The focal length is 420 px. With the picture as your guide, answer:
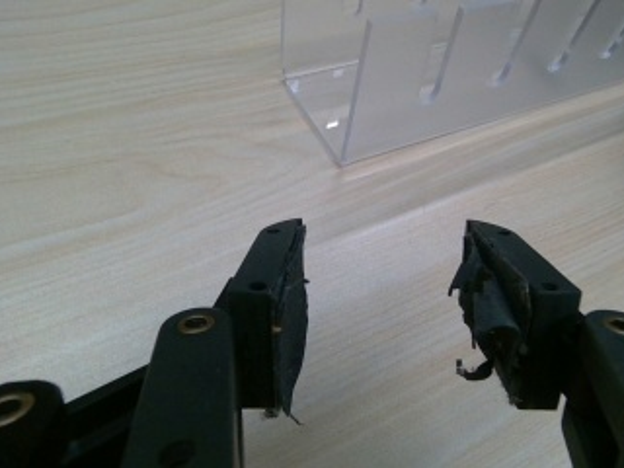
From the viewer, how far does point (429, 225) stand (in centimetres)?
18.1

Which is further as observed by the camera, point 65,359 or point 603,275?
point 603,275

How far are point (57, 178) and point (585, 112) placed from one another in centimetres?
27.2

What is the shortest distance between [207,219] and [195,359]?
11.6 cm

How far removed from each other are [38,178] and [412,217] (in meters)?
0.154

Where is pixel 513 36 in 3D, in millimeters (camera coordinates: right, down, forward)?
(84, -83, 169)

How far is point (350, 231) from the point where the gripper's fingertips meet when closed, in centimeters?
6.5

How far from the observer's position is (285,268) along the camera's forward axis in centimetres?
8.5

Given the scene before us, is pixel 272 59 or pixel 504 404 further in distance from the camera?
pixel 272 59

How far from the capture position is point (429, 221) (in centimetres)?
18.2

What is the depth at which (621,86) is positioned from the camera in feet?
0.818

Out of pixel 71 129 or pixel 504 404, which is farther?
pixel 71 129

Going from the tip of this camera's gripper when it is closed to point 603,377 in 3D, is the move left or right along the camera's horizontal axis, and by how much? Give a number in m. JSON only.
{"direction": "right", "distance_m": 0.024}

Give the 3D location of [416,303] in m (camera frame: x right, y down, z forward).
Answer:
(0.040, 0.027, 0.160)

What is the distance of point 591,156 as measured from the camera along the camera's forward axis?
0.701 ft

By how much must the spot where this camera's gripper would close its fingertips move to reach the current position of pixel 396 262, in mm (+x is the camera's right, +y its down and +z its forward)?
(15, 4, 58)

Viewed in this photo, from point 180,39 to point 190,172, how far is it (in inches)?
3.73

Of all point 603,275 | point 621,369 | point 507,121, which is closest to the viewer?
point 621,369

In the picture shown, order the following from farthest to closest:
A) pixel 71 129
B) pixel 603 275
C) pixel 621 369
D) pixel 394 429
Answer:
pixel 71 129 > pixel 603 275 > pixel 394 429 > pixel 621 369

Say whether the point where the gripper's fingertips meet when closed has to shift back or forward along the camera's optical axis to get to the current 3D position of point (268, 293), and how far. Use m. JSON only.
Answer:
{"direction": "back", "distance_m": 0.039}

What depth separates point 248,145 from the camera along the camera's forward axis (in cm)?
19.8

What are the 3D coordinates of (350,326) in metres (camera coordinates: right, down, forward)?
(0.014, 0.034, 0.153)

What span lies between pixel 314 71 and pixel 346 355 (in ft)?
0.497

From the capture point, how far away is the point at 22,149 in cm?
18.6

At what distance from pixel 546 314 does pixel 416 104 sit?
0.417 feet

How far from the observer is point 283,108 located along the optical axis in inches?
8.41

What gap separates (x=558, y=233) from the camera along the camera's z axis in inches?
7.25
